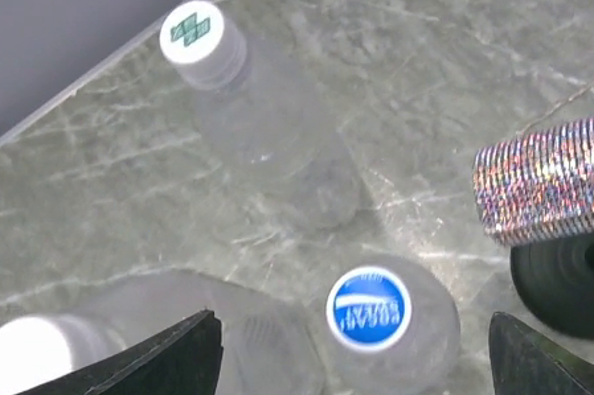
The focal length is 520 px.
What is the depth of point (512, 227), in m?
0.180
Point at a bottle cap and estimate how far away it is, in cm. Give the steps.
Location: (369, 304)
Edge pixels: (326, 309), (412, 309)
Span in the image = 412 - 326 = 86 px
Real span: about 2.9 cm
Depth = focal length * real span / span in the image = 520 * 2.9 / 86 = 17.5 cm
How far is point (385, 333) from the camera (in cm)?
17.2
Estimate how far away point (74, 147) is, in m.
0.459
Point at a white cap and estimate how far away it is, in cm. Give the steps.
Location: (205, 46)
Edge pixels: (176, 68), (231, 20)
Span in the image = sqrt((231 - 176)^2 + (68 - 20)^2) = 73 px
Real span: about 2.9 cm
Depth = focal length * real span / span in the image = 520 * 2.9 / 73 = 20.7 cm
